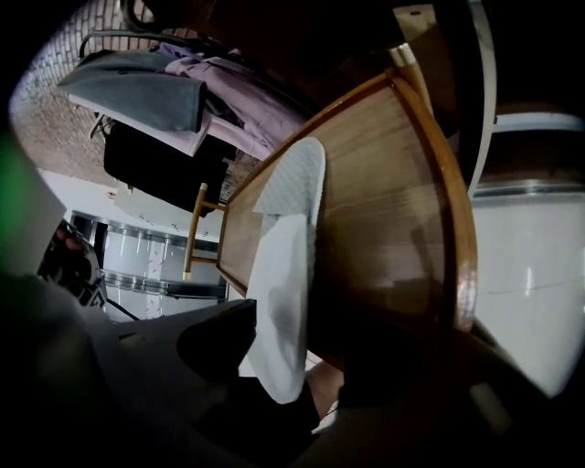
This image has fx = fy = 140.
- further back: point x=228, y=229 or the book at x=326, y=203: can't see any book
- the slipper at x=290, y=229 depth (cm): 14.2
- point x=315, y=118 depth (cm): 16.7
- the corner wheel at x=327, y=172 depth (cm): not in this picture
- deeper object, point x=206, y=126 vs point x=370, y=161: point x=206, y=126
